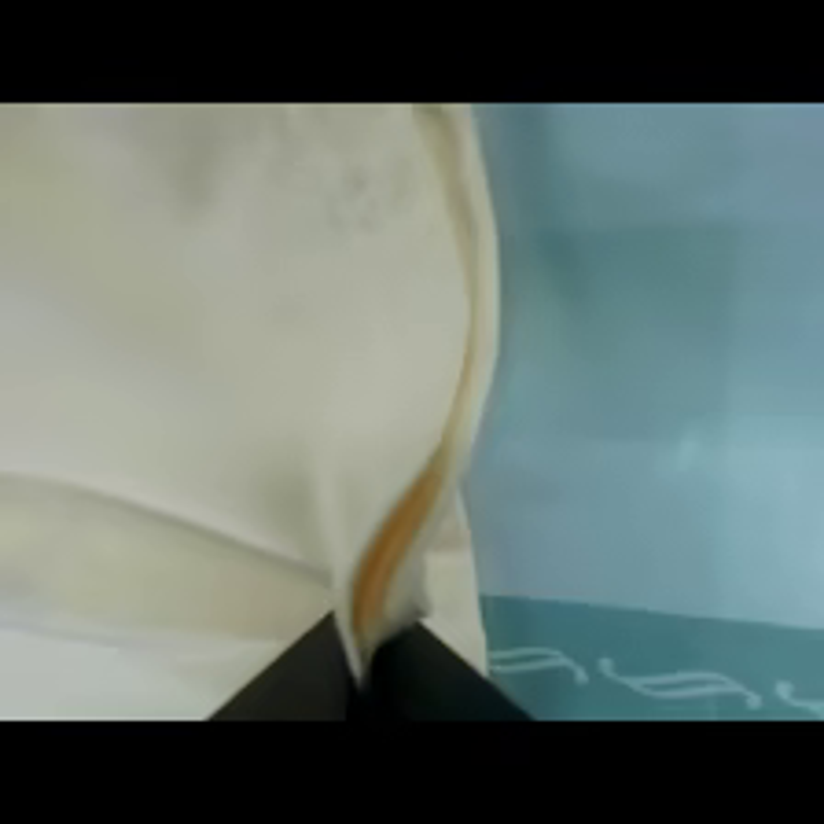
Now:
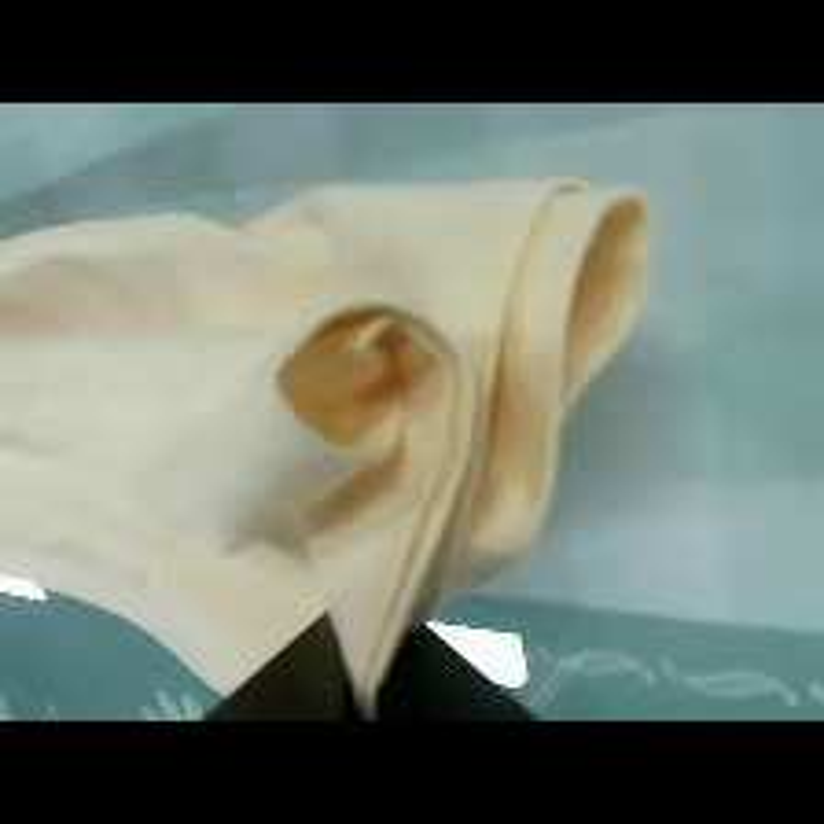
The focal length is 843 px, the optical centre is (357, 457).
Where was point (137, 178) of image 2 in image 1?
out of view
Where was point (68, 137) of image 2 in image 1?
out of view
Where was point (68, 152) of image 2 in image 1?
out of view
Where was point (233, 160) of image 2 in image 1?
out of view
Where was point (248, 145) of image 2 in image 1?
out of view
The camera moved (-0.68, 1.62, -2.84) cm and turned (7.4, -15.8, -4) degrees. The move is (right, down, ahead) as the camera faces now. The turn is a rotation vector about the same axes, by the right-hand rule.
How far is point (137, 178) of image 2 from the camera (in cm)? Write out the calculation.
Match in image 1: out of view, so can't triangulate
Depth by eye ≈ 25.9 cm
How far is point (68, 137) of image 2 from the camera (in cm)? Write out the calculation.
Match in image 1: out of view, so can't triangulate
Depth by eye ≈ 26.8 cm
